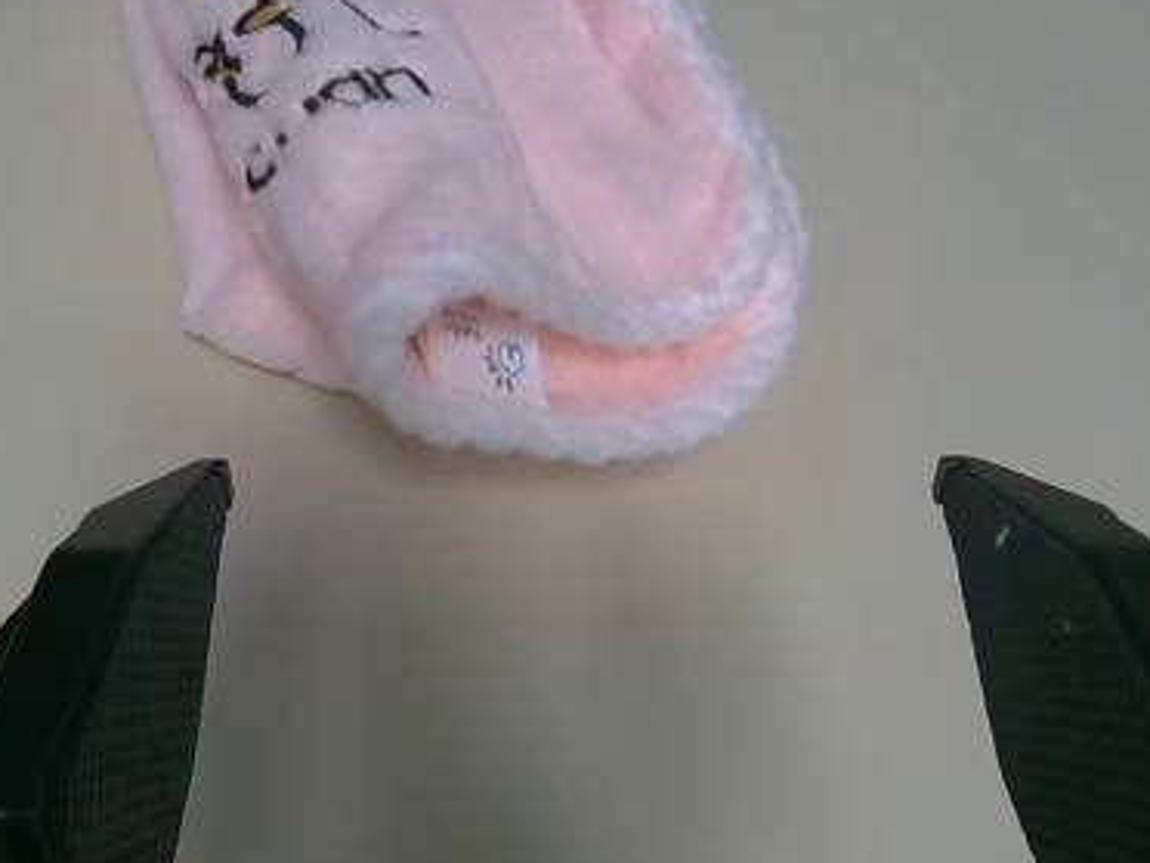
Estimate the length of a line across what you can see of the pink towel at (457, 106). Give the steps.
True size ≈ 12.2 cm
Edges: (164, 167), (715, 54)
Apparent size = √((715 - 164)² + (167 - 54)²) = 562 px
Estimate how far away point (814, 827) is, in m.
0.220
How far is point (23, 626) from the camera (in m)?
0.095
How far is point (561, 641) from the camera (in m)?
0.229
